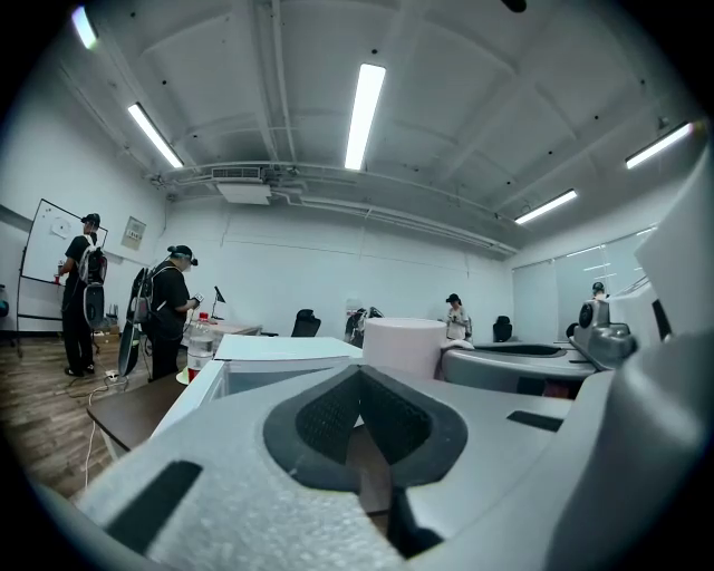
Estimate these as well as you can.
Tell me the distance from the camera to pixel (x=270, y=245). Give it in m. Answer: 2.62
From the camera, how far is pixel (x=314, y=252)? Give it in m. Answer: 2.74
Q: distance between pixel (x=432, y=163) and pixel (x=270, y=245)? Give it in m. Answer: 3.10
What's the depth of pixel (x=501, y=301) in this frame? Give it in m. Answer: 3.40
Work out how far pixel (x=326, y=288) is from the camera's viewpoint. Give it in m. Answer: 2.70
